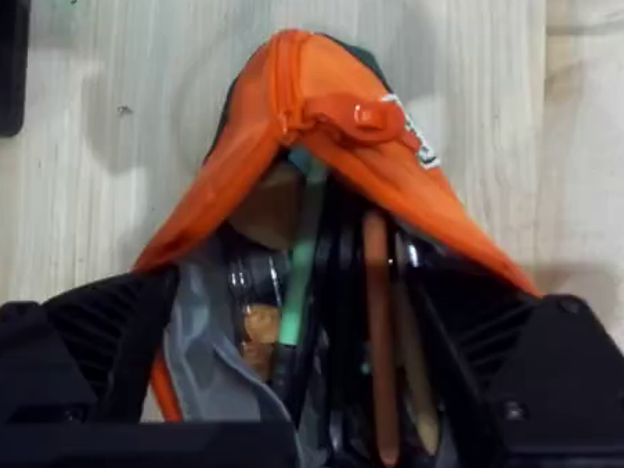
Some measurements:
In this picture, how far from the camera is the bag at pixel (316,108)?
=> Approximately 180 mm
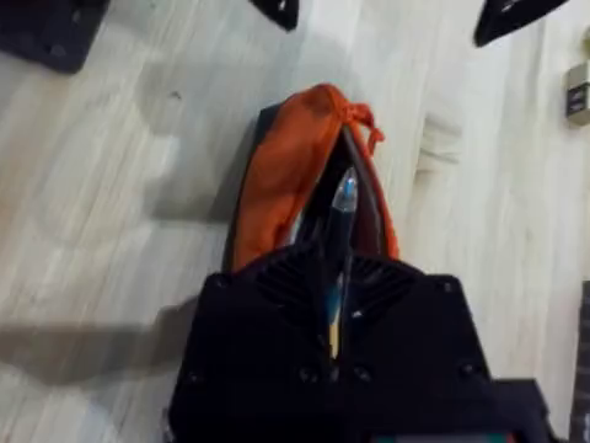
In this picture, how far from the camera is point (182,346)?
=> Approximately 333 mm
